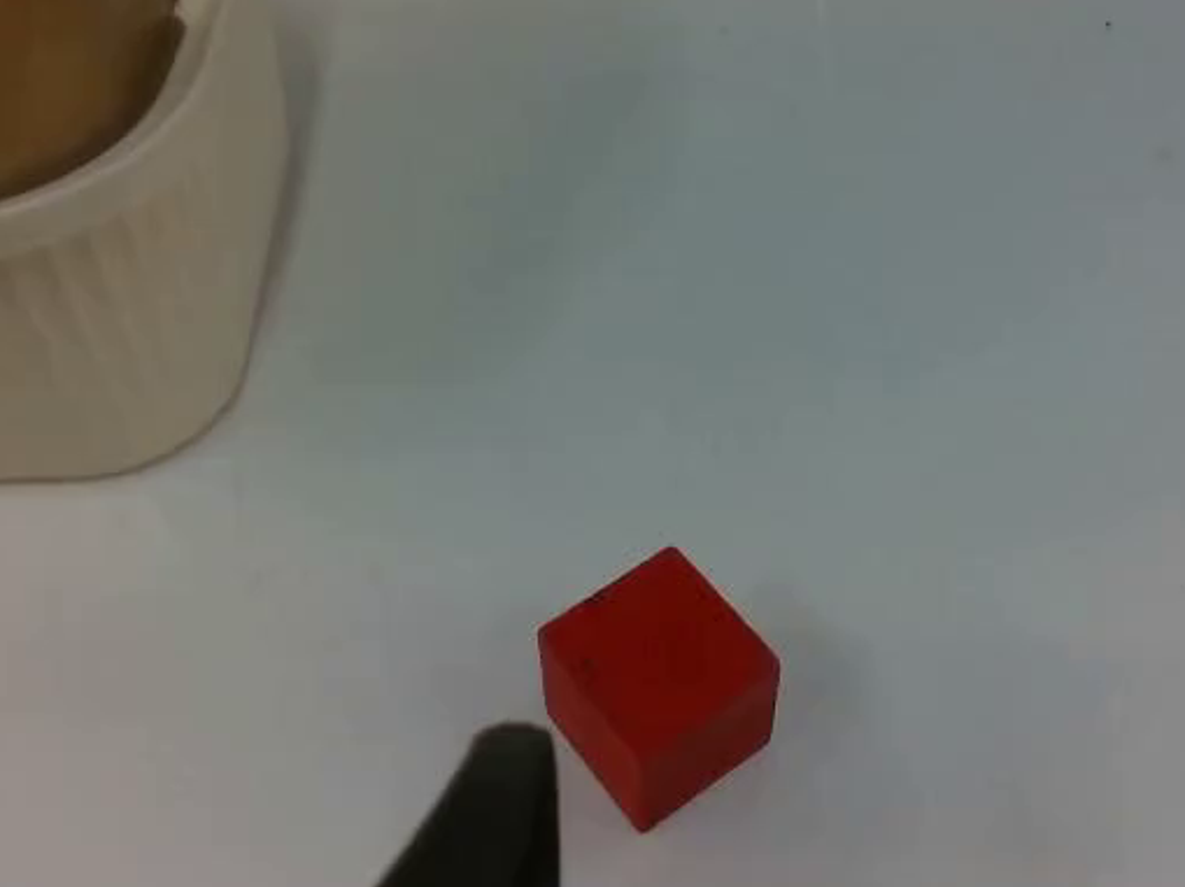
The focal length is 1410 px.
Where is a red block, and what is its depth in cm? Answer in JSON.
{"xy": [660, 683], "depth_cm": 37.5}
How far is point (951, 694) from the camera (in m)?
0.427
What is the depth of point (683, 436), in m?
0.496
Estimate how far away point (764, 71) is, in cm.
63.8
